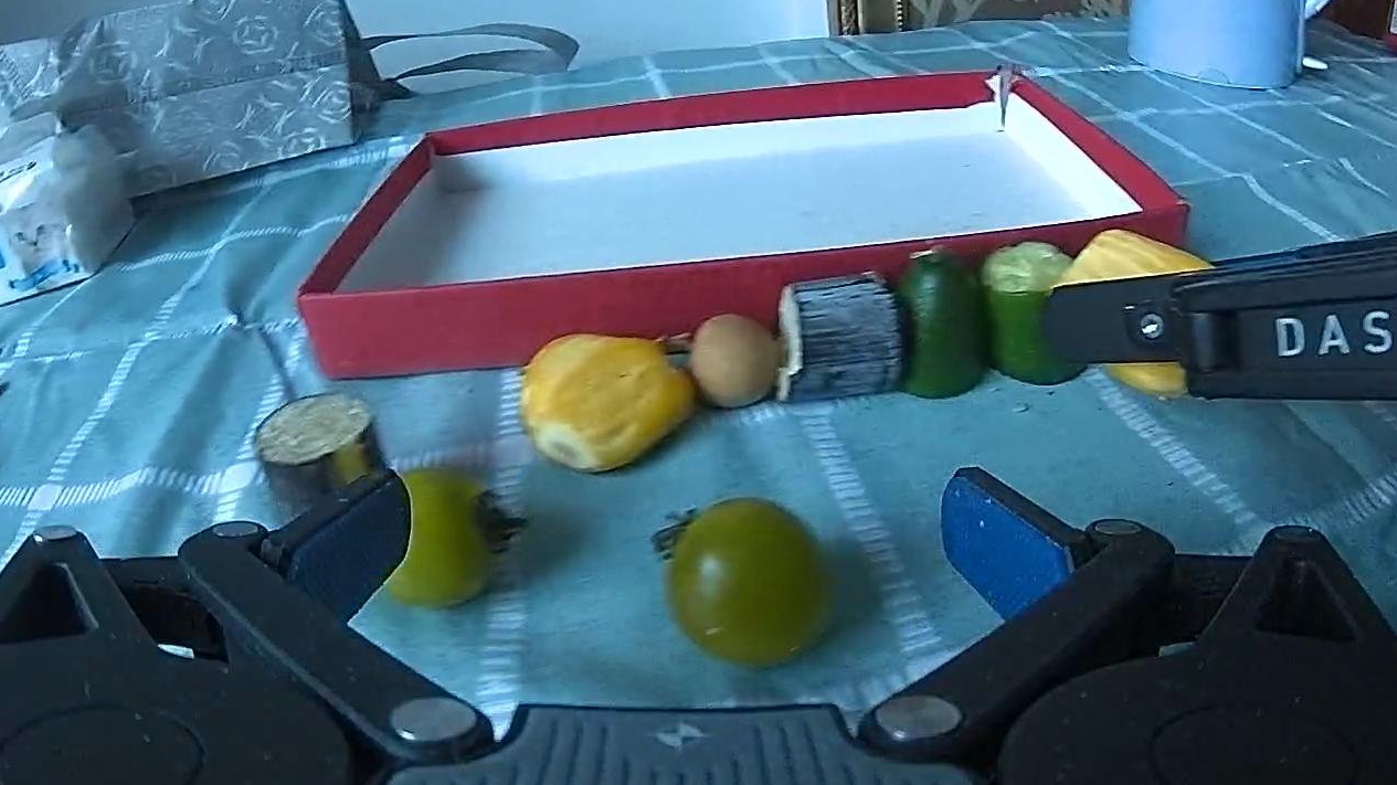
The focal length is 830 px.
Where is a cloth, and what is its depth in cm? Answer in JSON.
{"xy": [137, 378], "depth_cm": 28.5}
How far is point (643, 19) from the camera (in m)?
0.81
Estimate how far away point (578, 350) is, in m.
0.23
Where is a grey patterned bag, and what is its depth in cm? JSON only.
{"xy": [199, 88], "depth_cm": 48.1}
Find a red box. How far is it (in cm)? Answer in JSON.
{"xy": [641, 218], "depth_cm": 36.4}
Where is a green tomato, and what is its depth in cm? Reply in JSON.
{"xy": [751, 586], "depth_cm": 14.9}
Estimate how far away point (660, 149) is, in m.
0.42
